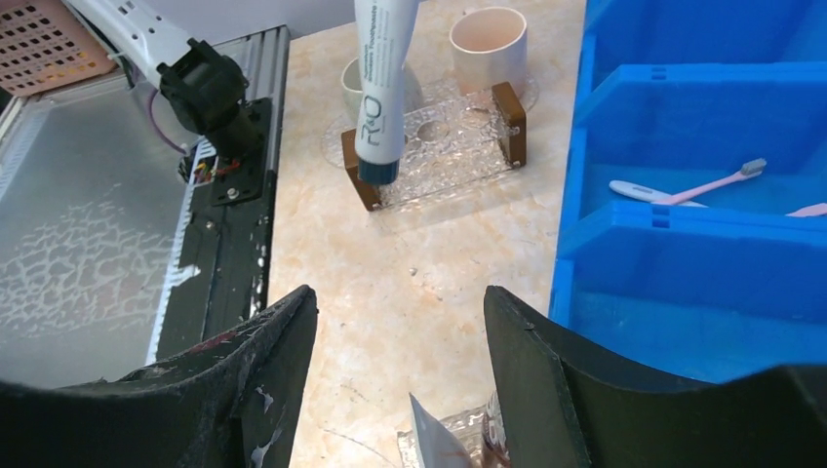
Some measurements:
**For the pale silvery tube, what's the left/right correction for the gripper? Roughly is fine.**
13 millimetres left

**Tell me the sideways distance I'd have to cover to line up with the pink toothbrush at (750, 171).
1: 320 millimetres left
2: 320 millimetres right**
2

**What is the forward (approach-axis) distance from the jaw tips to the pale silvery tube?
1: 71 millimetres
2: 243 millimetres
3: 131 millimetres
4: 452 millimetres**
3

**Would a 500 millimetres advance of the TCP along its approach vector fall short of the pink toothbrush at (750, 171)?
1: No
2: Yes**
1

